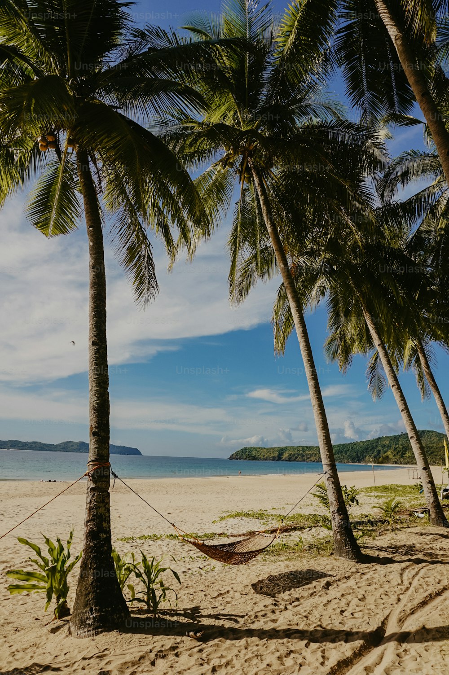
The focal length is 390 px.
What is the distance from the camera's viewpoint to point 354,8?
5.85 meters

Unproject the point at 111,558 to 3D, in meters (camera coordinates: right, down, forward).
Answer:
(-1.10, 2.15, 3.82)

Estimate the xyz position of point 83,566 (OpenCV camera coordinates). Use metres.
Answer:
(-1.35, 2.20, 3.77)

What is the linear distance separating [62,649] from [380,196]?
418 inches

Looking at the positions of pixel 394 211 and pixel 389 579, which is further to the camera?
pixel 394 211

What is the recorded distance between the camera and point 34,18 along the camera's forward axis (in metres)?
4.52

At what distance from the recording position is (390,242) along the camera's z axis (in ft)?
34.3

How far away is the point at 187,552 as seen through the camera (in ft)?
23.4

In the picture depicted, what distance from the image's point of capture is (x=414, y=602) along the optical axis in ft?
14.1

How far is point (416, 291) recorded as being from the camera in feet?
29.1

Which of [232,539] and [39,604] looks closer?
[39,604]

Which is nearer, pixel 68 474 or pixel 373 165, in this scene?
pixel 373 165

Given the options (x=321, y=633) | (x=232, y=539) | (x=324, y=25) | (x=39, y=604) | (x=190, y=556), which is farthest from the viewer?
(x=232, y=539)

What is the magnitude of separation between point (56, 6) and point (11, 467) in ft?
159

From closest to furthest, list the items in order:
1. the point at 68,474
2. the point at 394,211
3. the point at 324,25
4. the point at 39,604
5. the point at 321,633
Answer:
the point at 321,633 < the point at 39,604 < the point at 324,25 < the point at 394,211 < the point at 68,474

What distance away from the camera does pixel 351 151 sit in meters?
7.04

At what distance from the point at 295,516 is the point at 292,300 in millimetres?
6680

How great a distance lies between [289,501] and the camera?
16312 mm

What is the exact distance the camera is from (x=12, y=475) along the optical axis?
3412 centimetres

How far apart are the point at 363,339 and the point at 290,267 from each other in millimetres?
4721

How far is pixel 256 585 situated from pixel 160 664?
6.99 feet

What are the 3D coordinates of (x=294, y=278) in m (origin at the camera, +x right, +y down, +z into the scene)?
(1.64, -1.39, 9.18)

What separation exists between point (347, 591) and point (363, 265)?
651cm
